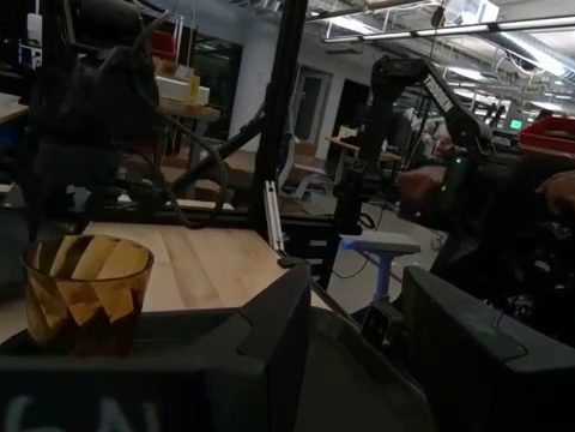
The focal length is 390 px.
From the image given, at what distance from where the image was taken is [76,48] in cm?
40.4

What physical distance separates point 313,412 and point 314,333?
136 mm

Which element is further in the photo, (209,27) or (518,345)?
(209,27)

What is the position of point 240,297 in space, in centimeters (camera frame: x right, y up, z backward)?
(-6.3, -11.1, -54.2)

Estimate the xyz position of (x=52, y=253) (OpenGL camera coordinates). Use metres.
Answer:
(-0.192, -0.031, -0.338)

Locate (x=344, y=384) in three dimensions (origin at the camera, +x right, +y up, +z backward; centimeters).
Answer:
(5.9, -17.4, -39.5)

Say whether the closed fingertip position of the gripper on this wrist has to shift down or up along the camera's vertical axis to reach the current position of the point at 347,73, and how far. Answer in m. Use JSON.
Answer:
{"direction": "up", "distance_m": 1.813}

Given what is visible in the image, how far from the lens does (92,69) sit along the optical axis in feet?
1.266

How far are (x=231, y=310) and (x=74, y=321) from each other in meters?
0.187

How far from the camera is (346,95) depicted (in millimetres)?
4872

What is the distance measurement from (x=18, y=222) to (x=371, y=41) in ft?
16.497

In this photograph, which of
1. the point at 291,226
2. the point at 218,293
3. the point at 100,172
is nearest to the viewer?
the point at 100,172

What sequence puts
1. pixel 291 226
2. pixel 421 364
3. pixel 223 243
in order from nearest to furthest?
1. pixel 421 364
2. pixel 223 243
3. pixel 291 226

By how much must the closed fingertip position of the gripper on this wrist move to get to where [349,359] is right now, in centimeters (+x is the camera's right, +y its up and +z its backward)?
(5.0, -14.4, -33.1)

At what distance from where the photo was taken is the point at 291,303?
0.079 meters

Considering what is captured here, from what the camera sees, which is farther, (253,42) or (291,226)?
(253,42)

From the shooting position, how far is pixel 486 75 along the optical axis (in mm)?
4723

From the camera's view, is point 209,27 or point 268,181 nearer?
point 268,181

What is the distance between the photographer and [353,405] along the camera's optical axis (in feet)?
1.206

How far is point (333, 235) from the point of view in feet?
2.981

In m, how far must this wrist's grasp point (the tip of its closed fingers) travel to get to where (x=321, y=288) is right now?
0.523

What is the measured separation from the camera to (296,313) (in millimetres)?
78

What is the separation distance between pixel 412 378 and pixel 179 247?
428 mm

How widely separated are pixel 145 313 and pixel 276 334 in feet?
1.293

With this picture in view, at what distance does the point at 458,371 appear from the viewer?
0.070 m

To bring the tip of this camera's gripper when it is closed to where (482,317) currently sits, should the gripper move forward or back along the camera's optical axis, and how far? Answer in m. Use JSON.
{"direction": "back", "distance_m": 0.037}

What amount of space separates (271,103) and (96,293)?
560mm
